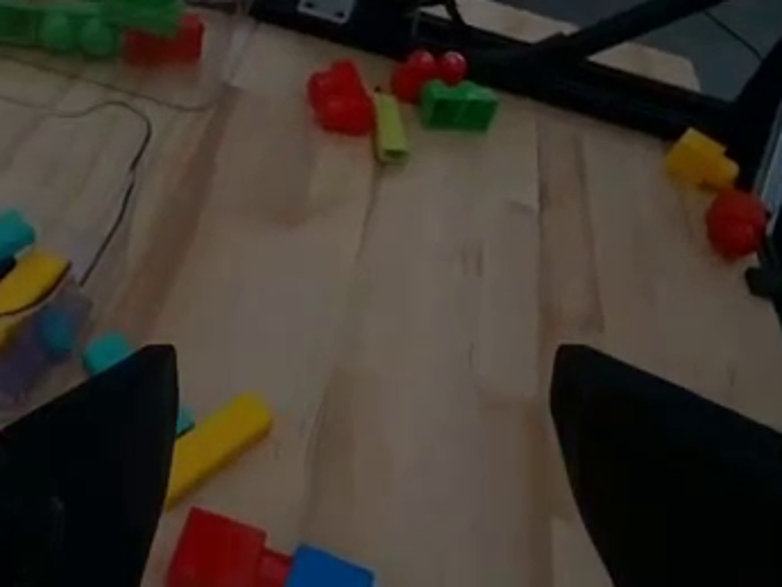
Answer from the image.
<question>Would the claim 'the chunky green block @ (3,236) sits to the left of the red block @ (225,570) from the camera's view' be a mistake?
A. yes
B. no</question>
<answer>B.</answer>
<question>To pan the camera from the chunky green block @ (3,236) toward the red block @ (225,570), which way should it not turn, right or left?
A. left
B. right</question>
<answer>A.</answer>
